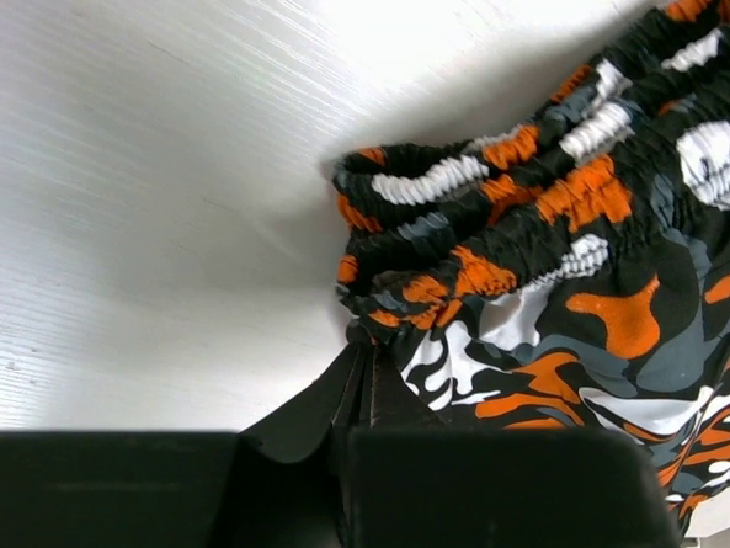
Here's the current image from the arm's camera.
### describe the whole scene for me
A piece of patterned fabric with a gathered, elastic-looking edge lies on a pale, shiny surface. The pattern is black, orange, white and grey, a bit like camouflage. Dark gripper parts fill much of the bottom of the view, right up against the fabric.

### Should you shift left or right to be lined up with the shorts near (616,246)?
right

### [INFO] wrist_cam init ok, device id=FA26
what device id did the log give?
FA26

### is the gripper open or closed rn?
Looks closed, or nearly so

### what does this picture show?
A dark gripper at the gathered edge of a black, orange, white and grey patterned cloth item on a pale, shiny surface.

